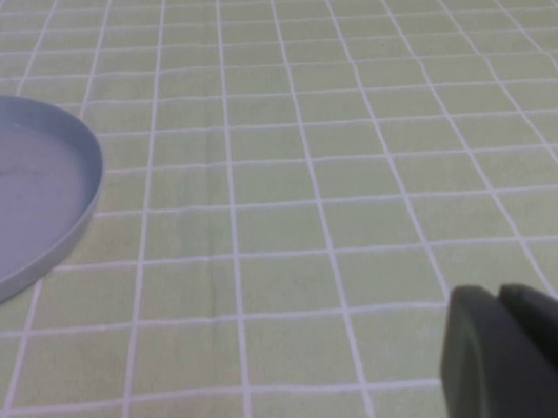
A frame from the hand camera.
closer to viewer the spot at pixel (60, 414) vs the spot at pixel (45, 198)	spot at pixel (60, 414)
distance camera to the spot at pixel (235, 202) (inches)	14.2
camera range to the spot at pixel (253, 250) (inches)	13.1
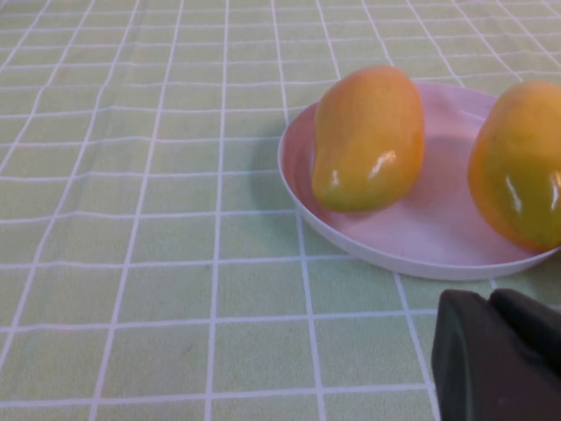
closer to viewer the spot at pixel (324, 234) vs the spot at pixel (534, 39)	spot at pixel (324, 234)
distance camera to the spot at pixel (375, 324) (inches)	10.1
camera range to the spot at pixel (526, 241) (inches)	10.5
